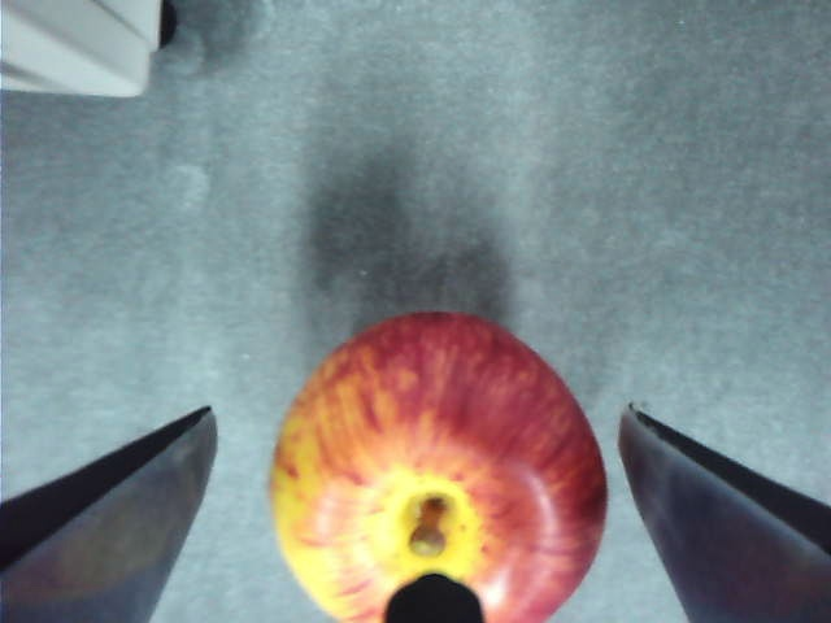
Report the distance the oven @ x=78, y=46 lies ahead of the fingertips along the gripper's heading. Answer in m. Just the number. 0.017
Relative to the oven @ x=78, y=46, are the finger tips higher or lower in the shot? lower
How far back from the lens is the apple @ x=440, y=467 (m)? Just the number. 0.112
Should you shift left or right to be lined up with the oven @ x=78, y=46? left
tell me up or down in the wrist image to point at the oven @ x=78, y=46 up
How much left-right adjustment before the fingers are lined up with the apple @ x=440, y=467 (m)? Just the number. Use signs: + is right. 0.003
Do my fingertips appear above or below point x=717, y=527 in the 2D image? above
